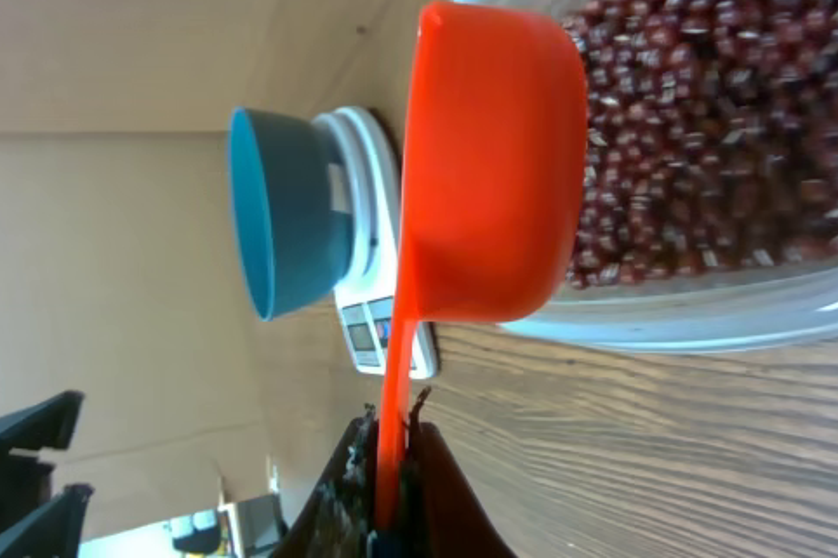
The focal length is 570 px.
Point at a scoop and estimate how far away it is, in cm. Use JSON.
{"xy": [494, 132], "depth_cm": 8.9}
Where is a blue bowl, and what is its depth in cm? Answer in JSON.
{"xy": [294, 230], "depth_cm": 37.6}
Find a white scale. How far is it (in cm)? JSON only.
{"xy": [367, 176], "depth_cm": 40.4}
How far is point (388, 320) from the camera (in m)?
0.43
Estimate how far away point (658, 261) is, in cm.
16.0
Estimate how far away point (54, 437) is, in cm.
50.4
